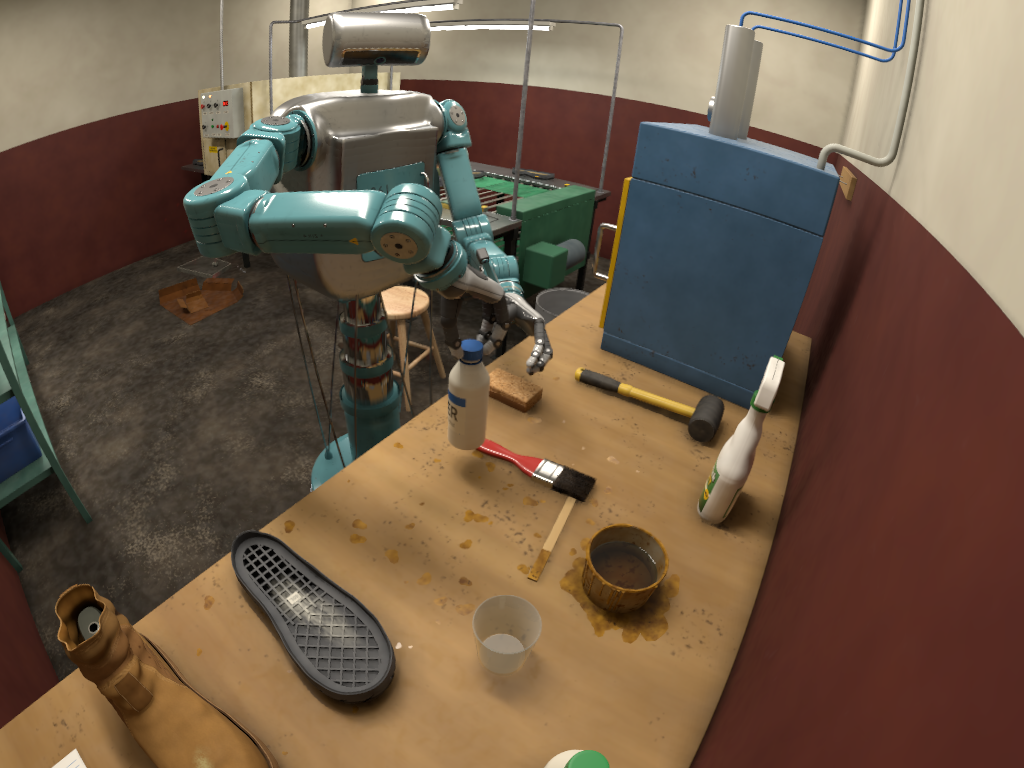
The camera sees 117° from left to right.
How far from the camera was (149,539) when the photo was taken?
1.448 metres

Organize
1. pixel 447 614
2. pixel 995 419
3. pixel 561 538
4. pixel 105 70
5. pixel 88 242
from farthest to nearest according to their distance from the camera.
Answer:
1. pixel 88 242
2. pixel 105 70
3. pixel 561 538
4. pixel 447 614
5. pixel 995 419

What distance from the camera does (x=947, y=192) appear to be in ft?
1.186

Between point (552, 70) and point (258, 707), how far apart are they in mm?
4283

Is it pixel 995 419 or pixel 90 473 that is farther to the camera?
pixel 90 473

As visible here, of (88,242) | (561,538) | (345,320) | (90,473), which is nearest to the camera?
(561,538)

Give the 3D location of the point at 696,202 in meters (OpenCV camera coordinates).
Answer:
(0.358, -0.352, 0.883)

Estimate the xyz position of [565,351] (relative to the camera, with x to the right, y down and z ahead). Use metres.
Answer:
(0.123, -0.075, 1.148)

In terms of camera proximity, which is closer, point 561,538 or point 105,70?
point 561,538

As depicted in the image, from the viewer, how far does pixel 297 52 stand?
2.950 m

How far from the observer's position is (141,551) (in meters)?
1.399

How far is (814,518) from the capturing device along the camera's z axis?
53.2 cm

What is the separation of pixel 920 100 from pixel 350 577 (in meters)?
1.136

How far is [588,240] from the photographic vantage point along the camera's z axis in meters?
2.965

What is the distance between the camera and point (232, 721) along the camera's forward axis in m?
0.400

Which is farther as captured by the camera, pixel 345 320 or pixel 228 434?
pixel 228 434

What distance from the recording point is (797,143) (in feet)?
9.135

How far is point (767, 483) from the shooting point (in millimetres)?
829

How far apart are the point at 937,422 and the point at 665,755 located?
45.2 cm

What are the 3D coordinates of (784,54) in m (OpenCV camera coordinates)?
(1.845, -2.231, 2.524)

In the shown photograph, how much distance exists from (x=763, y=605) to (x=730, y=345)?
56.7 cm

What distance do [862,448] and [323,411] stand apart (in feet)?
6.919

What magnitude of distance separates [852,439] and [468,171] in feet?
3.247
